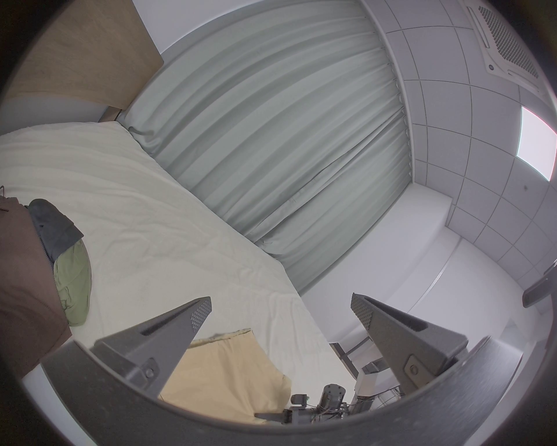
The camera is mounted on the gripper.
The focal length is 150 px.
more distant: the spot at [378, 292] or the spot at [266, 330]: the spot at [378, 292]
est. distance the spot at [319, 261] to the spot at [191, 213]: 165 centimetres
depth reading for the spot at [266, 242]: 151 centimetres
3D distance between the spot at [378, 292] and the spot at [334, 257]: 76 centimetres
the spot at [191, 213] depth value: 80 centimetres
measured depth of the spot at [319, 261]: 194 centimetres
